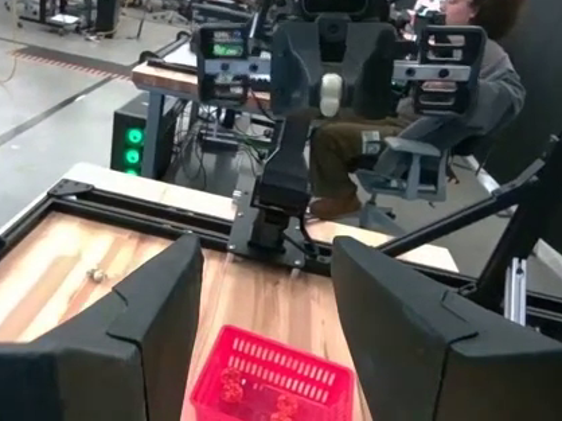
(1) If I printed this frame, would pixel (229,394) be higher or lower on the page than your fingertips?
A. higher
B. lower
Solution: B.
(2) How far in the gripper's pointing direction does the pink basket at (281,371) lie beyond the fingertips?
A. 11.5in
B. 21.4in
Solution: A.
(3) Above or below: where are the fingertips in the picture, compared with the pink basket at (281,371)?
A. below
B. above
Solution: B.
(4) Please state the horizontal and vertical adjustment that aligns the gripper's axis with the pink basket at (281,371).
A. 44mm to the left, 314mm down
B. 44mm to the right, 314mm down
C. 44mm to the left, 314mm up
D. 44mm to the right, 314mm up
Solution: B.
